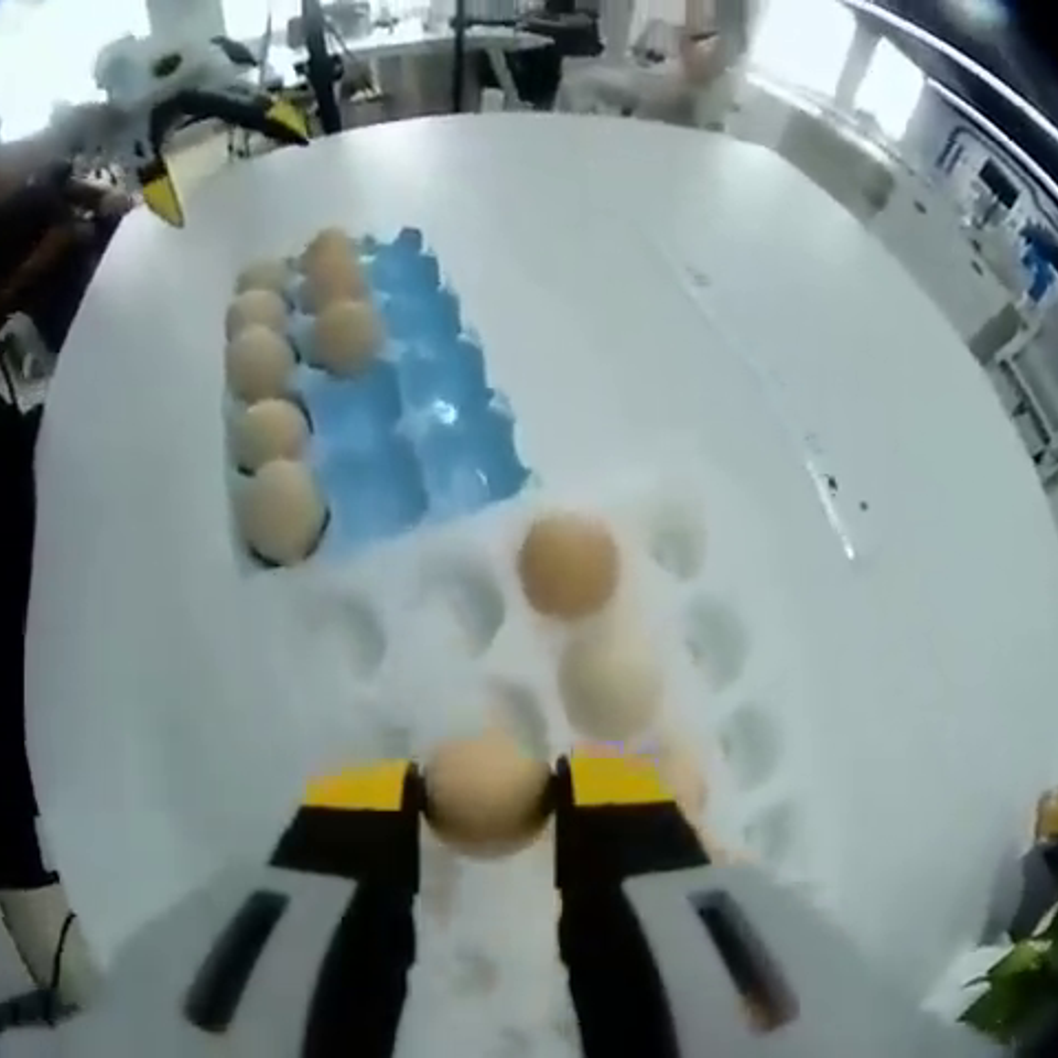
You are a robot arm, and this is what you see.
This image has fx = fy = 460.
- If I drag the smooth tan egg @ (258, 362) straight toward the brown egg @ (567, 560), which way does it move in the image, left or right?
Options: left | right
- right
- Held up as a printed transparency and seen from its printed side, which side of the smooth tan egg @ (258, 362) would the brown egg @ (567, 560) be on, left or right?
Options: left | right
- right
- If the picture loses rows of pixels from its top, does the smooth tan egg @ (258, 362) outlast the brown egg @ (567, 560)?
Options: yes | no
- no
